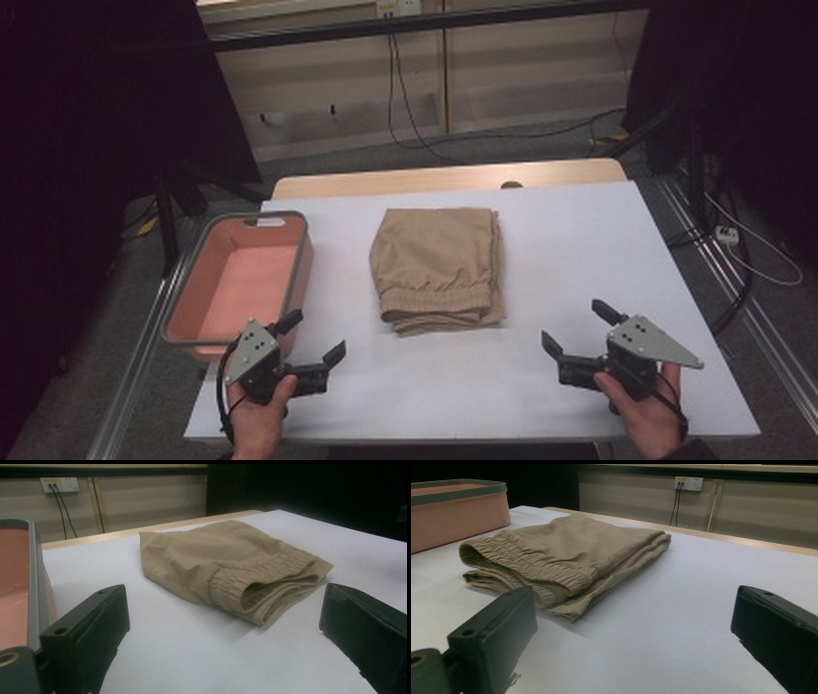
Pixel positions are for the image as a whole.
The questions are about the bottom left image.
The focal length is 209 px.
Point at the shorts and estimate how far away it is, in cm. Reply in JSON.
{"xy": [230, 565], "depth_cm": 26.6}
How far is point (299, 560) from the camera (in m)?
0.300
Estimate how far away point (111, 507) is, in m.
1.415
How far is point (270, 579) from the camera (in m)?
0.248
